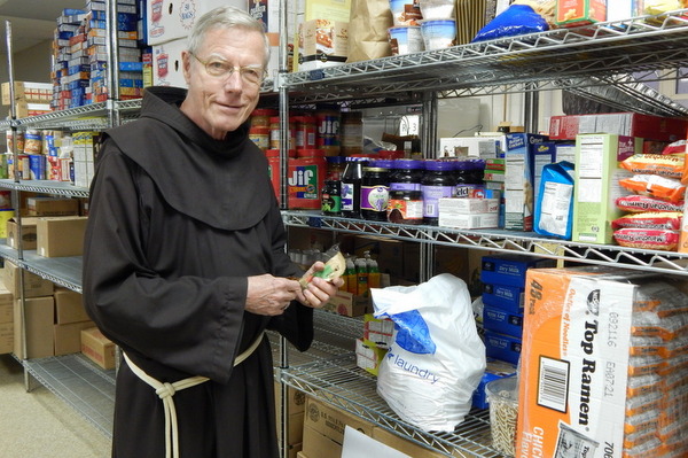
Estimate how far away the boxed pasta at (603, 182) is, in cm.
127.0
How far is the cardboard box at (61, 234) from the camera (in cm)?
396.7
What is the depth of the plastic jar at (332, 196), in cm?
201.2
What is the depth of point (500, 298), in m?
1.814
